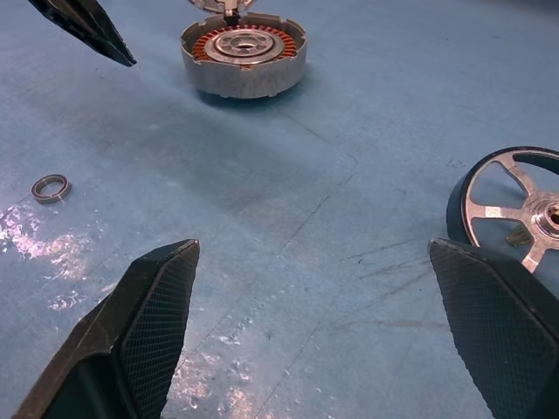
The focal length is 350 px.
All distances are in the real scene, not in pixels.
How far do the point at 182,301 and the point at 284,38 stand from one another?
0.813 feet

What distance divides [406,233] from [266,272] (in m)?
0.081

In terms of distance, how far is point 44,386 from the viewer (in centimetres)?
5.3

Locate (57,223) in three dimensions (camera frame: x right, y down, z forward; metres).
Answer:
(-0.123, 0.007, 0.191)

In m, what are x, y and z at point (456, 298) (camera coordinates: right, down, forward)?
(0.047, 0.024, 0.091)

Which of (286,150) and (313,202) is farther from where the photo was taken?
(286,150)

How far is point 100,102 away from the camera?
0.263 meters

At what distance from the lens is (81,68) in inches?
11.58

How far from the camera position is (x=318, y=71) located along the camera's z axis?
0.295 meters

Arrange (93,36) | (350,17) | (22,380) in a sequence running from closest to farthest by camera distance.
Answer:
(22,380), (93,36), (350,17)

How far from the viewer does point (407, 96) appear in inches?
10.81

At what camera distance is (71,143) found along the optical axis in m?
0.232

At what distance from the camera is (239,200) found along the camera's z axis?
0.204m

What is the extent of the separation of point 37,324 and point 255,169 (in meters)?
0.139

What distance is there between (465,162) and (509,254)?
0.069 m

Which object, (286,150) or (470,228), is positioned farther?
(286,150)

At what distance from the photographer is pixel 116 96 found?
26.8 centimetres

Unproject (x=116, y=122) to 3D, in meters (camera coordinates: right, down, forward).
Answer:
(-0.116, -0.063, 0.247)

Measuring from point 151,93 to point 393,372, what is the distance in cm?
25.2

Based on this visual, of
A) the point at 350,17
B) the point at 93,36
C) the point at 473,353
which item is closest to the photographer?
the point at 473,353

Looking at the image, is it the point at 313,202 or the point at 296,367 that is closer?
the point at 296,367

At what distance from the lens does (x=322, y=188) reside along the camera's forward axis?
211 millimetres

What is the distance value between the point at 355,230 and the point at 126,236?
0.413 feet
